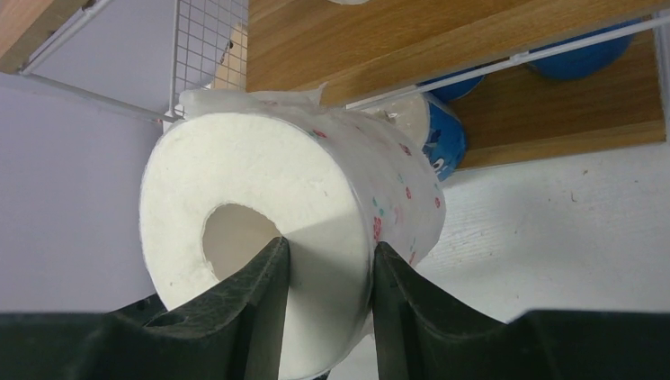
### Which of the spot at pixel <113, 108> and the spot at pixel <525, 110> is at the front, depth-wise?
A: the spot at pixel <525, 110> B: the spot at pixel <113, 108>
A

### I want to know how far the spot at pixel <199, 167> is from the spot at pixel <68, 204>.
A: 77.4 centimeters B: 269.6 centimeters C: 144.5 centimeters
A

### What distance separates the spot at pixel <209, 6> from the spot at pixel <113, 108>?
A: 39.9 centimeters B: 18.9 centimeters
A

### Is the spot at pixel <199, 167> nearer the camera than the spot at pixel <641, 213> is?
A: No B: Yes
B

